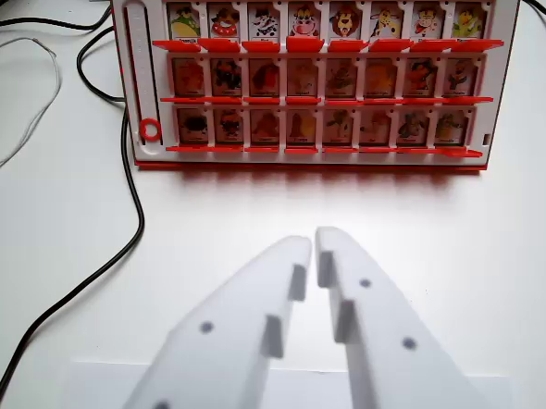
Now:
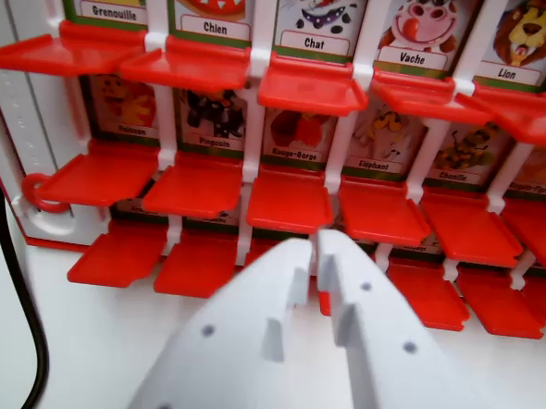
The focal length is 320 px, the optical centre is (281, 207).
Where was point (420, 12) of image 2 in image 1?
[301, 22]
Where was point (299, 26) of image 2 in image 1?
[257, 35]
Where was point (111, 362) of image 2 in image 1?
[180, 217]
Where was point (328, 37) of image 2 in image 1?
[269, 37]
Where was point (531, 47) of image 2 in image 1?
[348, 28]
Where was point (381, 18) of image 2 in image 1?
[286, 25]
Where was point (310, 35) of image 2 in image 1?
[262, 37]
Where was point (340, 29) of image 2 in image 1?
[273, 33]
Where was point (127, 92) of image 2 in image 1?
[191, 73]
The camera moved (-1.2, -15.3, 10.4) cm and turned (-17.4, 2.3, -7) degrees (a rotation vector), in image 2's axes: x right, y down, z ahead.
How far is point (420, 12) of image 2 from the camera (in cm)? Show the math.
Same point in image 1: (301, 22)
Lens distortion: small
Without the rotation = (301, 22) rotated by (17.4, -2.3, 7) degrees = (327, -135)
Disparity in y = -135 − 12 = -147 px
Pixels from centre = -135 − 207 = -342 px
Depth = (focal length × move down − pixels from centre × move ahead) ÷ disparity = (320 × (-15.3) − (-342) × 10.4) ÷ (-147) = (-4896 − (-3556.8)) ÷ (-147) = -1339.2 ÷ (-147) = 9.1 cm
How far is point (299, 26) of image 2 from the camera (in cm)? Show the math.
Same point in image 1: (257, 35)
Lens distortion: small
Without the rotation = (257, 35) rotated by (17.4, -2.3, 7) degrees = (270, -124)
Disparity in y = -124 − 26 = -150 px
Pixels from centre = -124 − 207 = -331 px
Depth = (focal length × move down − pixels from centre × move ahead) ÷ disparity = (320 × (-15.3) − (-331) × 10.4) ÷ (-150) = (-4896 − (-3442.4)) ÷ (-150) = -1453.6 ÷ (-150) = 9.7 cm
